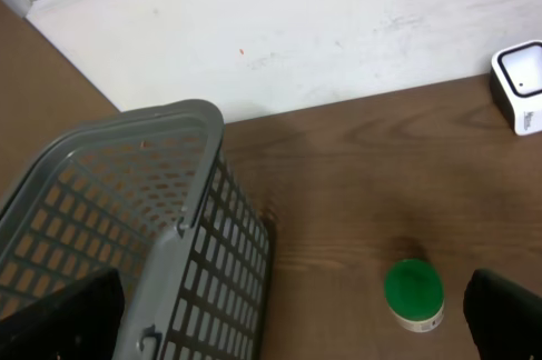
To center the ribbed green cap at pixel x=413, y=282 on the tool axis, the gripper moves 5.5 inches right and 9.3 inches down.
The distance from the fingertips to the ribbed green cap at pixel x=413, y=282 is 14.4 inches.
